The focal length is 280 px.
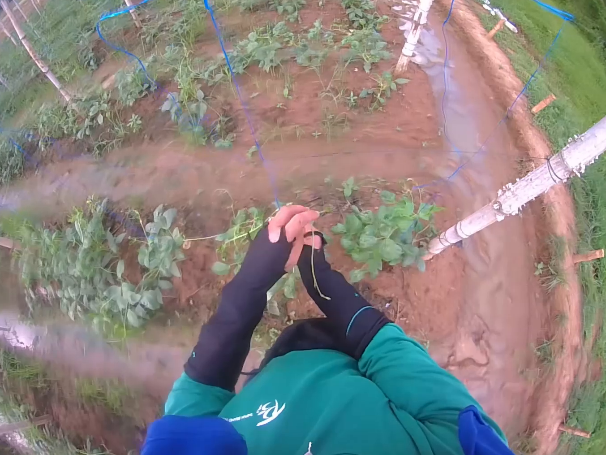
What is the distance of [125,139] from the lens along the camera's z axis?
153.6 centimetres

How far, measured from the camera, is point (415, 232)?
112.0 centimetres

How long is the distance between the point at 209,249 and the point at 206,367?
96.3 cm

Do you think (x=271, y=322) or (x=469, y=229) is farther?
(x=271, y=322)

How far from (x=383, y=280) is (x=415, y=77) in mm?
1334

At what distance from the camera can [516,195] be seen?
1.757ft

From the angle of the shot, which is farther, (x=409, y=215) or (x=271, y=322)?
(x=271, y=322)

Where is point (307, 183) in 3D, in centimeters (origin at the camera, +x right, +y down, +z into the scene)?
(2.4, -23.2, 146.4)

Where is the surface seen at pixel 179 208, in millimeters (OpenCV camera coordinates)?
(-674, -112, 1404)

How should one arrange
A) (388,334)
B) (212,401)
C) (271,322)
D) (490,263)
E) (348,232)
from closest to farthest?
(212,401) < (388,334) < (348,232) < (271,322) < (490,263)

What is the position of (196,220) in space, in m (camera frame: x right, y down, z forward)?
(-0.552, -0.043, 1.360)

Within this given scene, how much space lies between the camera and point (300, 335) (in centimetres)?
51.1

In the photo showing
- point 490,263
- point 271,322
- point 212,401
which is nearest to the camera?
point 212,401

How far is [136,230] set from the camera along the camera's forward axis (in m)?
1.31

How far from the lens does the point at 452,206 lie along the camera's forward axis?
1.37 meters

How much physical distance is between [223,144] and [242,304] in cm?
132.1

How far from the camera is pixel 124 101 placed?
1449 mm

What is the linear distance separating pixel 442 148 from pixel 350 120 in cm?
63.9

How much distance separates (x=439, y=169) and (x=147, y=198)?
1.76 metres

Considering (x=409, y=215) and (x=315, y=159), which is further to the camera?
(x=315, y=159)

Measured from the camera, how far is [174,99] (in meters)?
1.41

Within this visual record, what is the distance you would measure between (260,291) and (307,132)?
1301 millimetres

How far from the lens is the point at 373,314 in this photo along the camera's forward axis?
41.4cm
